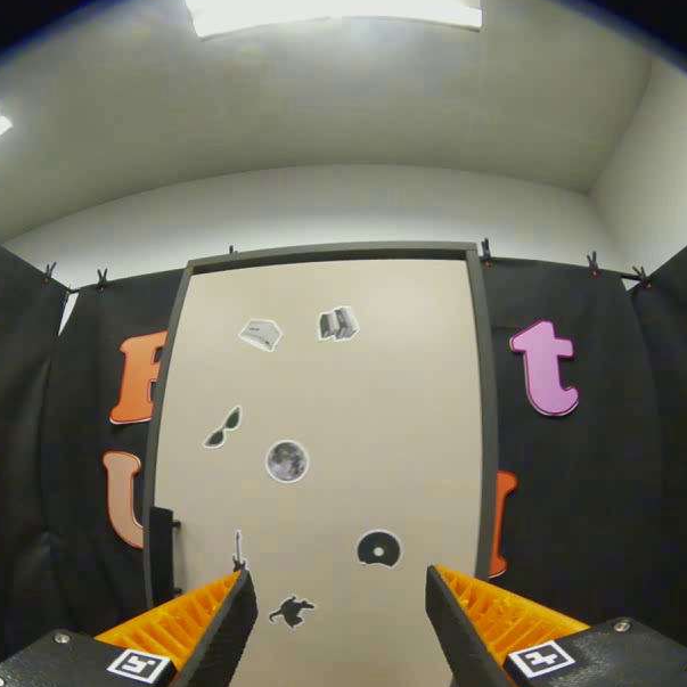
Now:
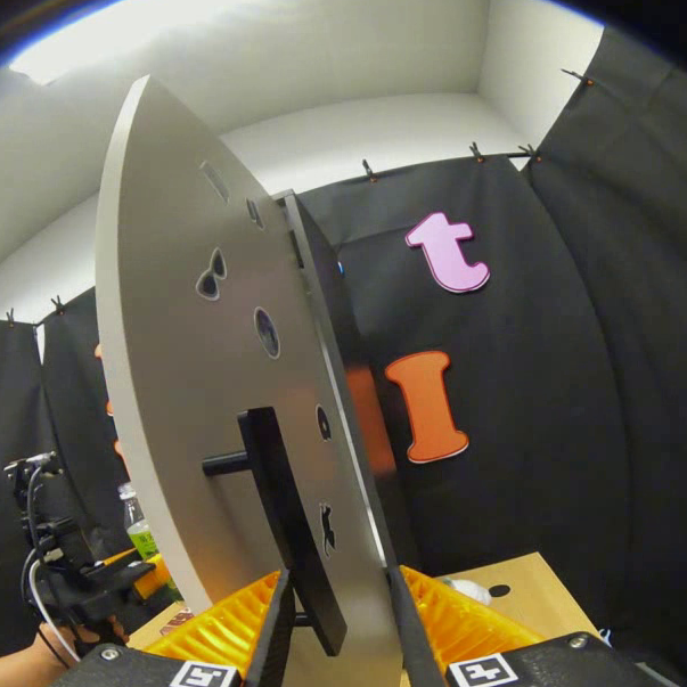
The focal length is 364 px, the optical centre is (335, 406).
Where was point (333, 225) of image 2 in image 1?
hidden
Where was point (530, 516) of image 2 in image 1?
hidden
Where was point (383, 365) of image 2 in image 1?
hidden
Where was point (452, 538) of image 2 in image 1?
hidden
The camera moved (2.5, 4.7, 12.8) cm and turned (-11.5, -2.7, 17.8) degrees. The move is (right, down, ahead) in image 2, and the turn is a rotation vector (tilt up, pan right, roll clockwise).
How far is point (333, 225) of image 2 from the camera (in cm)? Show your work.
In image 1: hidden, so can't triangulate
Estimated depth ≈ 107.8 cm
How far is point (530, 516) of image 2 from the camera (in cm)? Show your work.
In image 1: hidden, so can't triangulate
Estimated depth ≈ 95.9 cm
